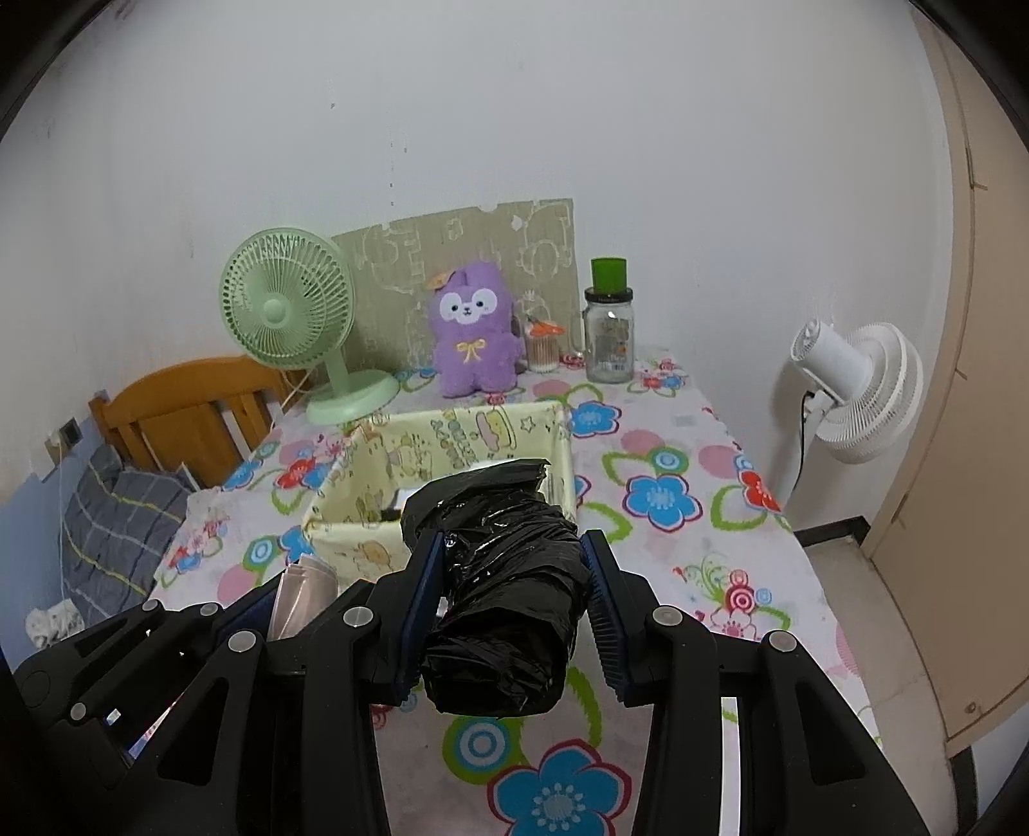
Q1. how wide the purple plush is? No need to be exact.
A1. Measured across, the purple plush comes to 5 inches.

Q2. Depth to the purple plush, please. No need to be exact.
A2. The camera's distance to the purple plush comes out to 23 inches.

Q3. I need to know which is nearer the camera, the black plastic bag roll or the green lid.
A3. Between the green lid and the black plastic bag roll, the nearer to the camera turns out to be the black plastic bag roll.

